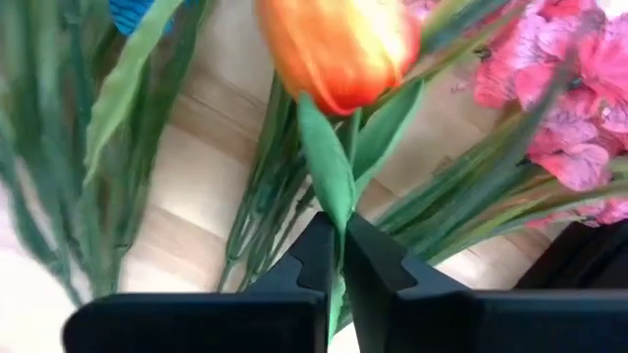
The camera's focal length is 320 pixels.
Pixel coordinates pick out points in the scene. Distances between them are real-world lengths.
est. distance the spot at pixel (x=19, y=201) to the spot at pixel (x=465, y=233): 17.1 centimetres
the spot at pixel (x=146, y=85) depth: 11.4 centimetres
front-most of the spot at pixel (x=210, y=47), the spot at pixel (x=174, y=263): the spot at pixel (x=210, y=47)
the spot at pixel (x=141, y=218) depth estimate: 12.9 centimetres
depth to the spot at pixel (x=465, y=233): 13.2 centimetres
the spot at pixel (x=144, y=186) camera depth: 12.4 centimetres
